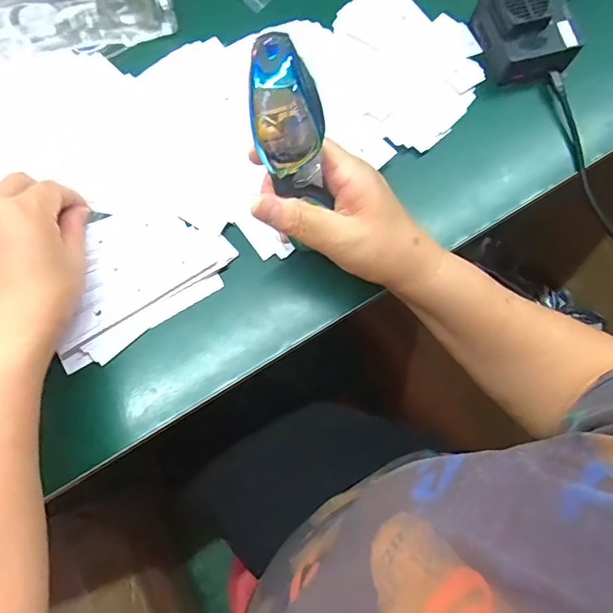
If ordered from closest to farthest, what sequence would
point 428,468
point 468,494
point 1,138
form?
point 468,494 < point 428,468 < point 1,138

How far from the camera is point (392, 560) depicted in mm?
250

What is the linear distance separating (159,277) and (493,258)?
2.490 feet

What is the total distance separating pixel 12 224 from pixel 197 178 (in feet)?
0.472

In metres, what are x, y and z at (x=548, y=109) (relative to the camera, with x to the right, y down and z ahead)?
(0.223, -0.182, 0.423)

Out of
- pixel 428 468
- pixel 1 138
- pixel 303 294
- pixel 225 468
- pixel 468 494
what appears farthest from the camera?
pixel 225 468

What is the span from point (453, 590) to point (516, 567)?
0.121ft

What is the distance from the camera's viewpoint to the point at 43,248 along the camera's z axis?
30.9 cm

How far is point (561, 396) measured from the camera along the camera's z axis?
364 millimetres

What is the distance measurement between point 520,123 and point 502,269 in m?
0.565

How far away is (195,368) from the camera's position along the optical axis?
1.202 ft

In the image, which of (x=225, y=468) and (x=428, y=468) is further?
(x=225, y=468)

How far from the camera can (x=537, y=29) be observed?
1.296 ft

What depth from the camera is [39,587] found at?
0.266 meters

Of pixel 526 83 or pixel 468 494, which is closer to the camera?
pixel 468 494

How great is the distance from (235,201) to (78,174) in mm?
140

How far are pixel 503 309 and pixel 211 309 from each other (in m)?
0.224

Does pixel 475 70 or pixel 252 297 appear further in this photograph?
pixel 475 70

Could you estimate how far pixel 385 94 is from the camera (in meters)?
0.408

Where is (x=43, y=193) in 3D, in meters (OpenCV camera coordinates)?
(-0.184, -0.079, 0.329)

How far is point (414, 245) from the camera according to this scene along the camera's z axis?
1.017 feet

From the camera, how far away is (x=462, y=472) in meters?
0.262

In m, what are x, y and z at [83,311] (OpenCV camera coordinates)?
(-0.172, 0.004, 0.363)
